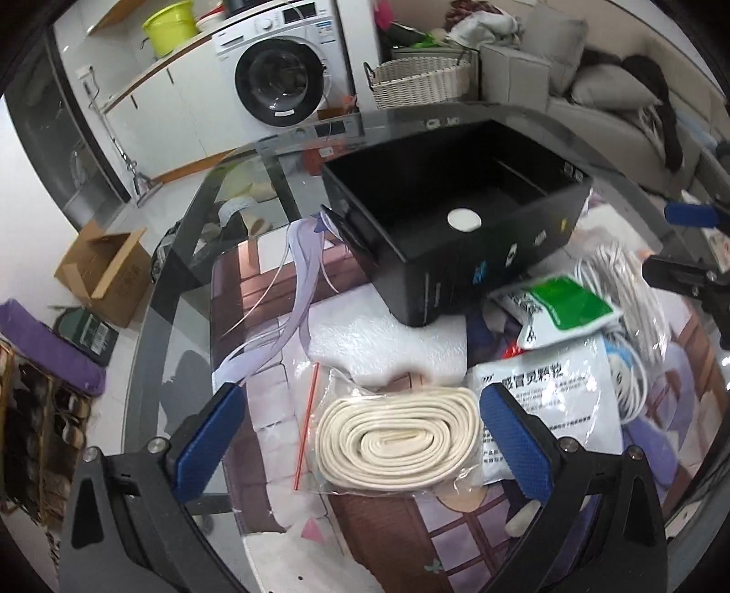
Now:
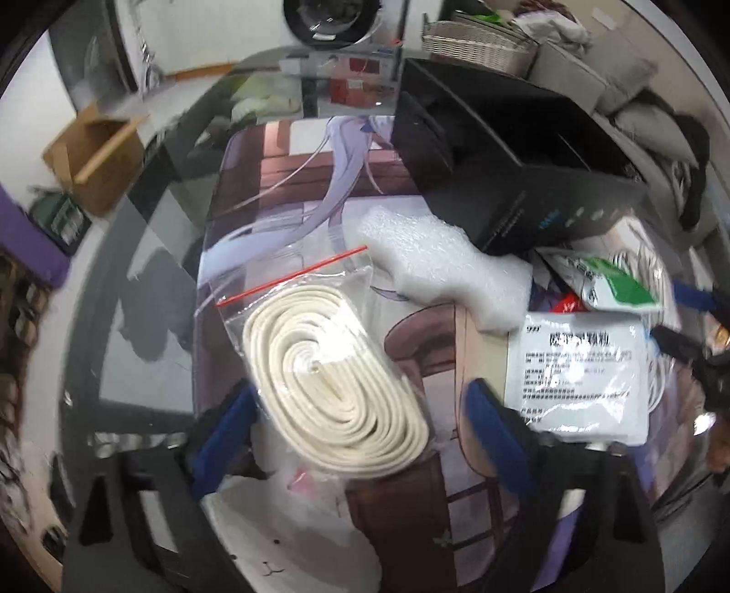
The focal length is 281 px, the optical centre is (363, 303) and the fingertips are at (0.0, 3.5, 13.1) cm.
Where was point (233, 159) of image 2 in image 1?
[218, 286]
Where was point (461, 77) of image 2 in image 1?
[374, 162]
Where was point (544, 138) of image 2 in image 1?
[486, 170]
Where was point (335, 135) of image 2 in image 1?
[294, 243]
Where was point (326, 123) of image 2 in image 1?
[286, 233]
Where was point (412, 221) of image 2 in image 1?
[348, 328]
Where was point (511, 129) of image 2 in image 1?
[447, 178]
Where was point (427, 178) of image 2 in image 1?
[367, 269]
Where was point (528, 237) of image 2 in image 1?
[465, 295]
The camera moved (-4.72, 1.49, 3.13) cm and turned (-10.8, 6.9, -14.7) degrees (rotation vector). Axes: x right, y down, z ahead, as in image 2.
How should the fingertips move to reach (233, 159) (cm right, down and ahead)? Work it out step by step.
Same point in image 1: (218, 286)
Lens distortion: too large to triangulate
Depth: about 17.5 cm
Right of the camera: about -9.8 cm
Down from the camera: about -10.8 cm
Offset = (right, down, depth) - fingertips = (-9.8, -10.8, 17.5) - (0.0, 3.5, 13.1) = (-9.8, -14.3, 4.4) cm
Between the fingers? no
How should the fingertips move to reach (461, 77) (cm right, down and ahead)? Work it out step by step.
Same point in image 1: (374, 162)
Lens distortion: too large to triangulate
Depth: about 13.7 cm
Right of the camera: about 6.8 cm
Down from the camera: about -15.5 cm
Offset = (right, down, depth) - fingertips = (6.8, -15.5, 13.7) - (0.0, 3.5, 13.1) = (6.8, -19.0, 0.6) cm
Between the fingers? no
